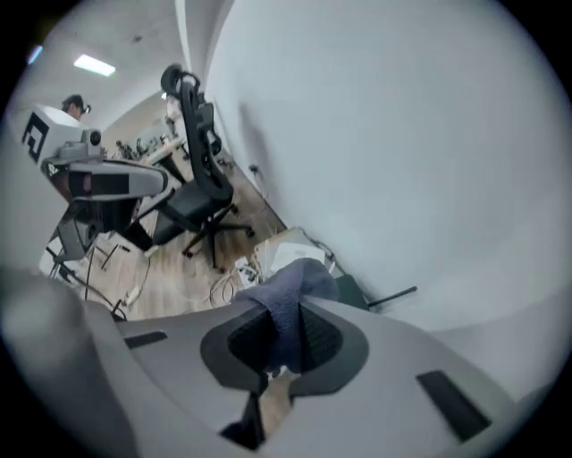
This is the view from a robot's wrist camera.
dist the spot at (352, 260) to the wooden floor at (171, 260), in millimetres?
1459
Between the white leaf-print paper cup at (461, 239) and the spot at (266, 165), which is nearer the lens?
Can't see any white leaf-print paper cup.
